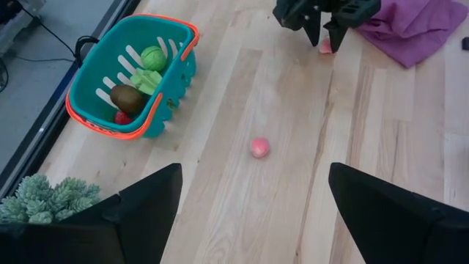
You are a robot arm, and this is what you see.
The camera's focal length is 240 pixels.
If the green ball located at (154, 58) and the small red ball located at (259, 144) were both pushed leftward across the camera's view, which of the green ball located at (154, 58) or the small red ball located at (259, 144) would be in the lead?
The green ball.

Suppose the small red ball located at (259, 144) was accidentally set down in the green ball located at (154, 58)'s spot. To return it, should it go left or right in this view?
Right.

